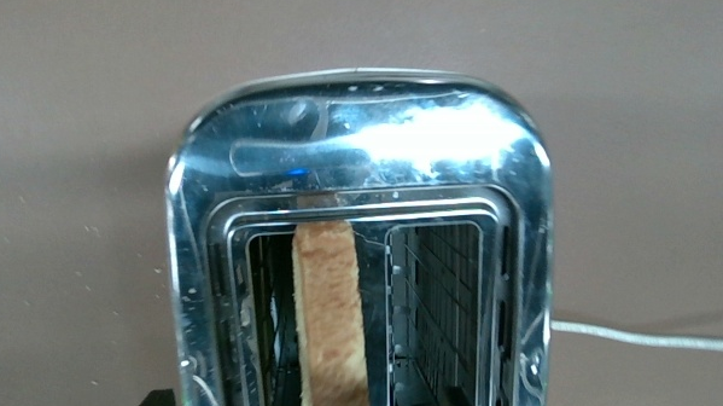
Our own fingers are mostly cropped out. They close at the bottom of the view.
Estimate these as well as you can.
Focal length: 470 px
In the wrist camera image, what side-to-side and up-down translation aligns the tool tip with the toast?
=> Right: 0.009 meters and up: 0.023 meters.
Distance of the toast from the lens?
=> Around 0.159 meters.
